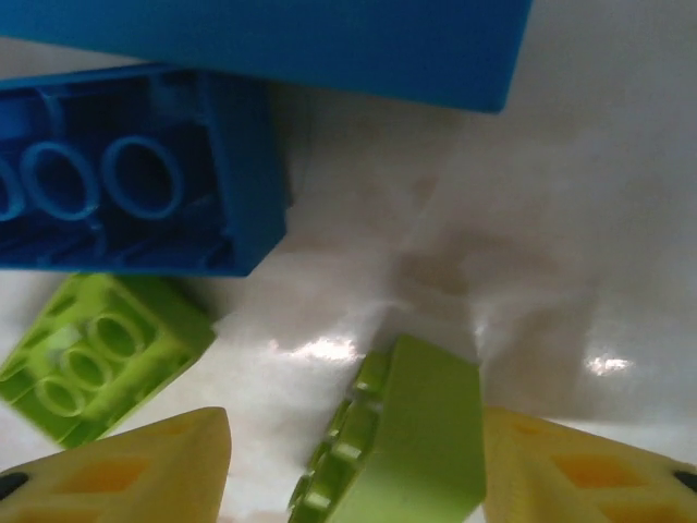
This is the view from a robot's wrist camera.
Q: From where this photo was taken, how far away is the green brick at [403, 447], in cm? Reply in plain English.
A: The distance from the camera to the green brick at [403, 447] is 6.9 centimetres.
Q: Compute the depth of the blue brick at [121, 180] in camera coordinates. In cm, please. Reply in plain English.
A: The camera is separated from the blue brick at [121, 180] by 6.7 centimetres.
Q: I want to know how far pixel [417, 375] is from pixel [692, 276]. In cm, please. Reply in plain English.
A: A straight line from pixel [417, 375] to pixel [692, 276] would be 5.2 centimetres long.
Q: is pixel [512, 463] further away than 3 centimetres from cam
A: yep
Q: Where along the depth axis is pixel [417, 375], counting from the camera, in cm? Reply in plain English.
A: Seen from the camera, pixel [417, 375] lies at a depth of 8.4 centimetres.
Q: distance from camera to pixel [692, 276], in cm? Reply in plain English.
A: In this image, the depth of pixel [692, 276] is roughly 7.4 centimetres.
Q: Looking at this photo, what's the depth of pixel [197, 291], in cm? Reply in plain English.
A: In this image, the depth of pixel [197, 291] is roughly 10.0 centimetres.
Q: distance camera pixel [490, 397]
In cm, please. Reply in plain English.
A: Pixel [490, 397] sits 9.5 centimetres from the camera.
